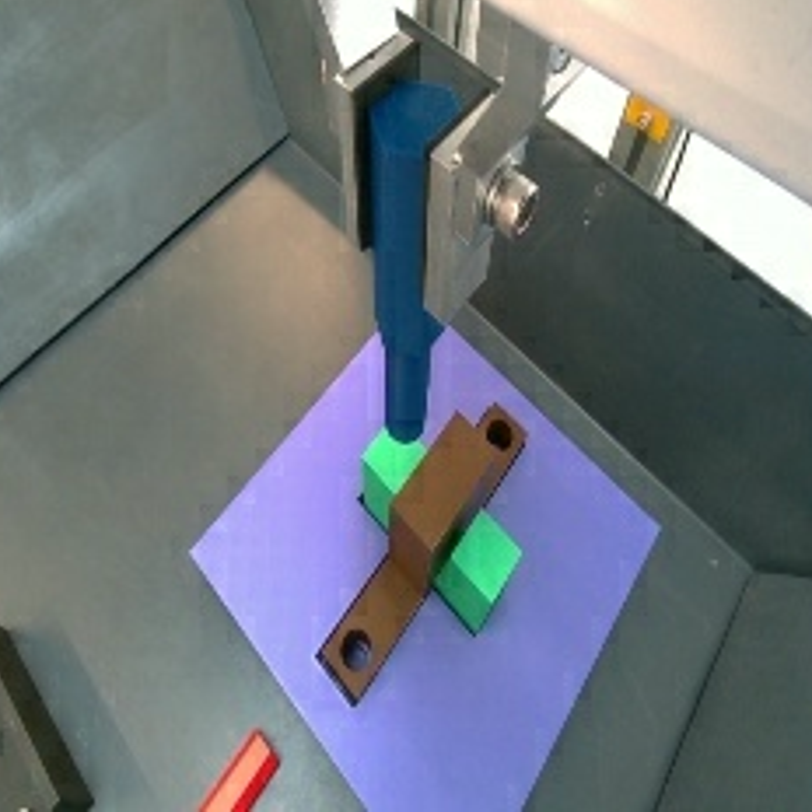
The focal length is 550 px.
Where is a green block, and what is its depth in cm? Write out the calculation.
Position in the image: (477, 568)
Endpoints: (454, 609), (503, 528)
Size in the image = √((503 - 454)² + (609 - 528)²) = 95 px
Actual size ≈ 5.6 cm
Distance from the camera = focal length × actual size / size in the image = 550 × 5.6 / 95 = 32.4 cm
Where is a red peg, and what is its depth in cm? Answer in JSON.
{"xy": [239, 775], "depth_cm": 34.3}
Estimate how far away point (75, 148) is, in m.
0.497
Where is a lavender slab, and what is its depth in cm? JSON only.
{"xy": [299, 530], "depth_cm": 37.3}
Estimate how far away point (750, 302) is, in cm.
35.8
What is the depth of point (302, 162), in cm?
59.2
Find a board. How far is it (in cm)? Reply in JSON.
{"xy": [316, 551], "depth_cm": 36.8}
